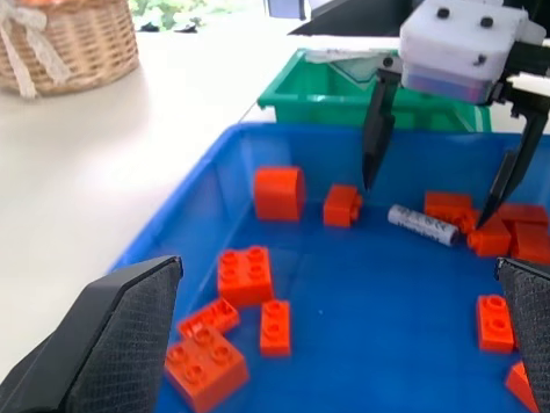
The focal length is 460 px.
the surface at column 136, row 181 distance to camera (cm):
39.9
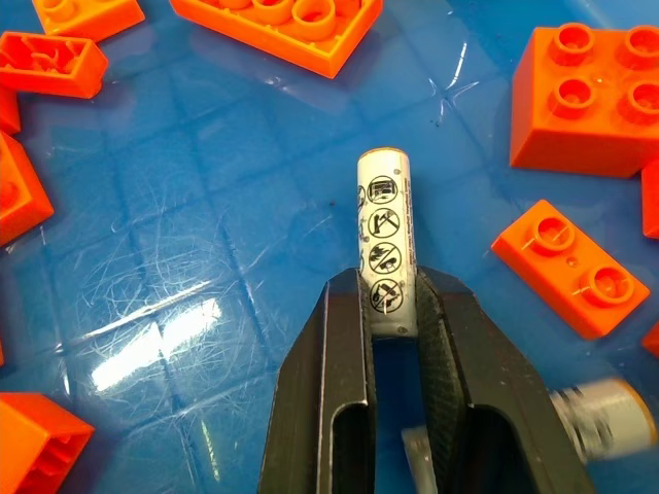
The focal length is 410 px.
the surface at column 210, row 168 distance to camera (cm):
12.7
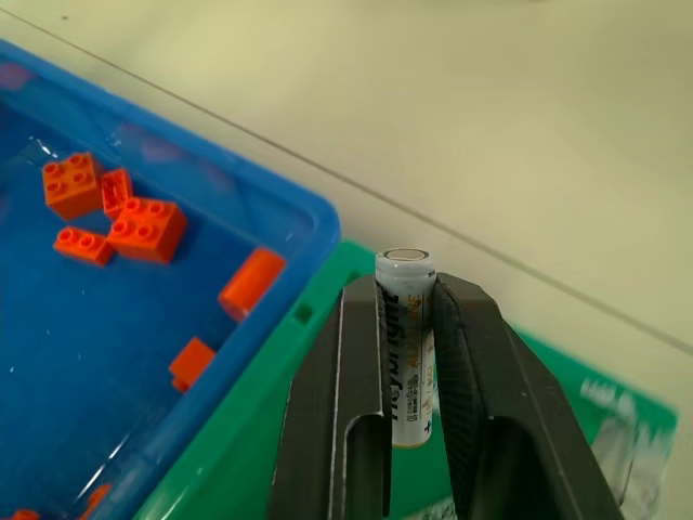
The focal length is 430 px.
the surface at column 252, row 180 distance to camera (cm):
19.8
